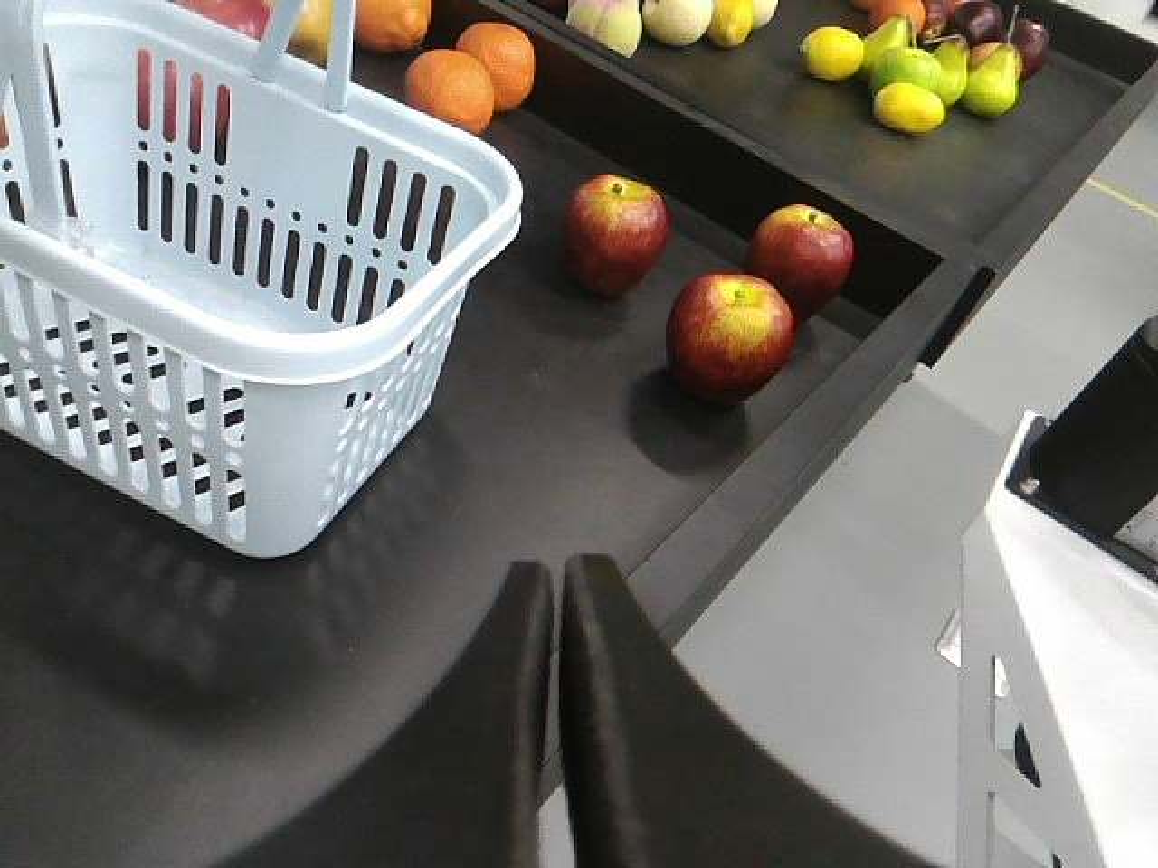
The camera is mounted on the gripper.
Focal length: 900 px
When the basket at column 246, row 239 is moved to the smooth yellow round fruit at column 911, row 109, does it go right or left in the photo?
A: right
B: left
A
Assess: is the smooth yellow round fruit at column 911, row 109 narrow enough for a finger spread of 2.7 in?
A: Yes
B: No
A
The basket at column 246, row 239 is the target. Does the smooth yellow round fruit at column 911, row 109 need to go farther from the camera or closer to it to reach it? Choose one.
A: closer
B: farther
A
